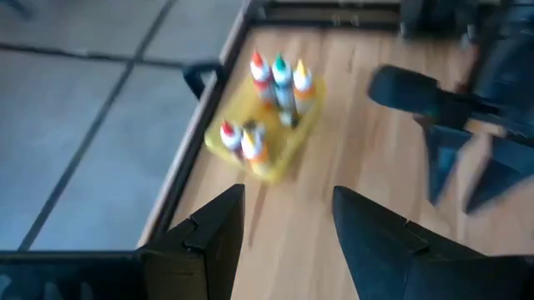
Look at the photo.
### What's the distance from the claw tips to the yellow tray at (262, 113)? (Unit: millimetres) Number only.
399

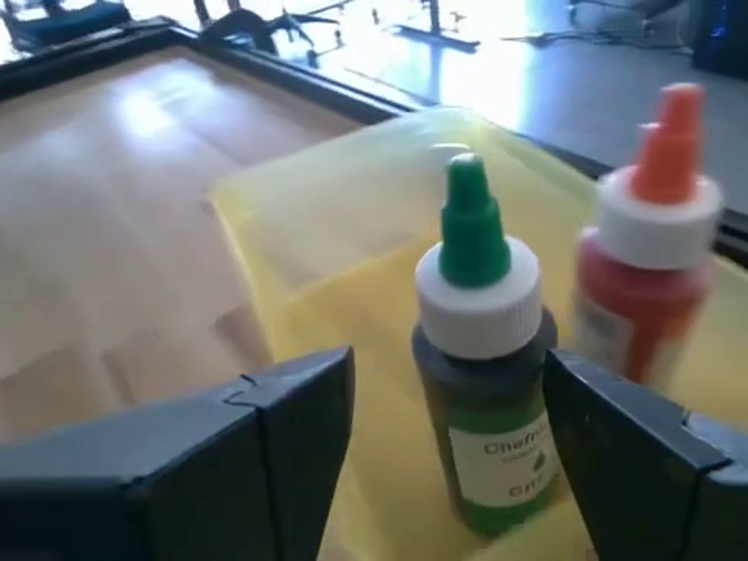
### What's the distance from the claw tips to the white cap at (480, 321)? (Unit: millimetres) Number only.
14

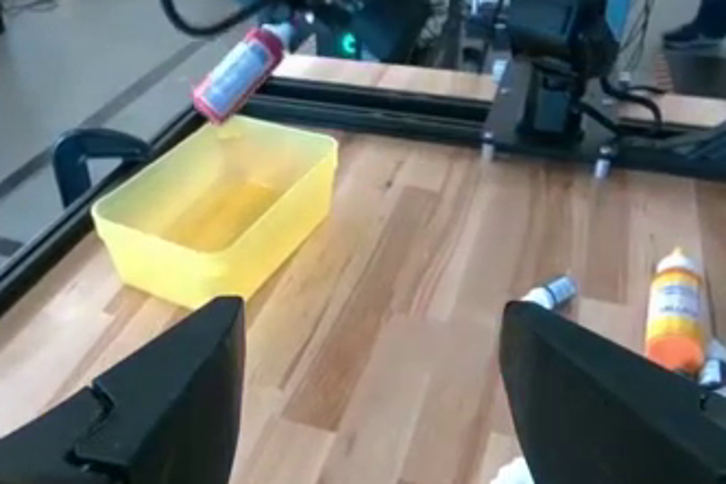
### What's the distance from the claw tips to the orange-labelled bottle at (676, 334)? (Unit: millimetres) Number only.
413

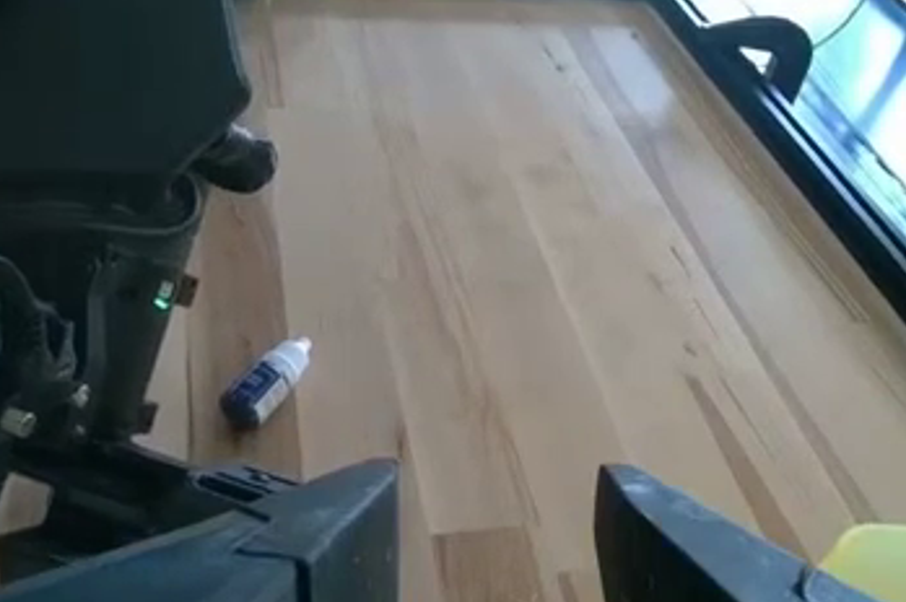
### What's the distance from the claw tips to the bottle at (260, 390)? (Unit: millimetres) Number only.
240

